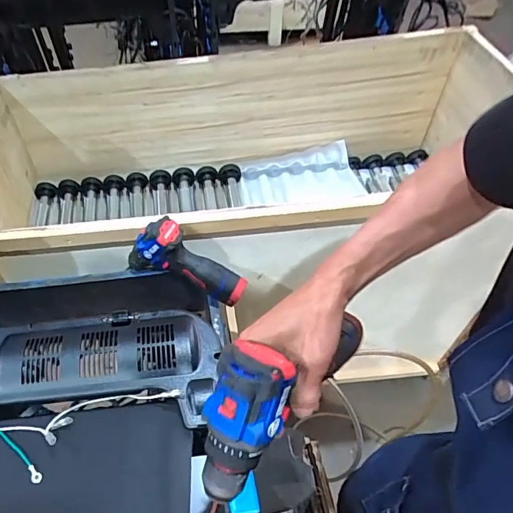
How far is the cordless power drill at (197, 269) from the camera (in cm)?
78.0
